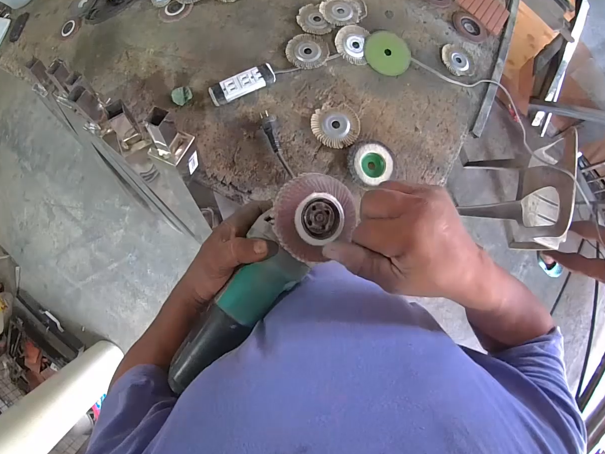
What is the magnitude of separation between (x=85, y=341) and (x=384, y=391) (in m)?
1.79

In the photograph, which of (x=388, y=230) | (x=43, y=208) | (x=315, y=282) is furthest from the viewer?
(x=43, y=208)

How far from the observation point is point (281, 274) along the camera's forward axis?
301 mm

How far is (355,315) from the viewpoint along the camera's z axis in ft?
0.92

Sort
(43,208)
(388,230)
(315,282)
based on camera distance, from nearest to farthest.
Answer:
(388,230) < (315,282) < (43,208)

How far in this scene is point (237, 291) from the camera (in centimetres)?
29.0

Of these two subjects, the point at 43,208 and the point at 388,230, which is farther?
the point at 43,208

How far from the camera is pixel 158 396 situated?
263mm

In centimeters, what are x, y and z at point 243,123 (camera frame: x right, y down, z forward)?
(-11.1, -20.0, 56.4)

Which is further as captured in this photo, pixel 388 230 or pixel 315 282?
pixel 315 282

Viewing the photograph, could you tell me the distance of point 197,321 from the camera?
0.32 metres

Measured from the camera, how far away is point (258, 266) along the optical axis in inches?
11.51

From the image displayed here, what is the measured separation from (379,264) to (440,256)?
4.8 cm

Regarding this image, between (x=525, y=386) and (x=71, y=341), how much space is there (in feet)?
6.19

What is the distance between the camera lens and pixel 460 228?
0.743 feet

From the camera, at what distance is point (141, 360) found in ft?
0.98

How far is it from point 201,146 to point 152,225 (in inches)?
35.61

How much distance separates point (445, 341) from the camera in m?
0.24

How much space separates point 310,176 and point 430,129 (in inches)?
16.66

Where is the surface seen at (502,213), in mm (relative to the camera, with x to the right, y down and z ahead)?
(813, -62, 1064)

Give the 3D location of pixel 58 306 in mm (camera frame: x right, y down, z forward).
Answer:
(-1362, 439, 1291)

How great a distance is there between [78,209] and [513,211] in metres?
2.01
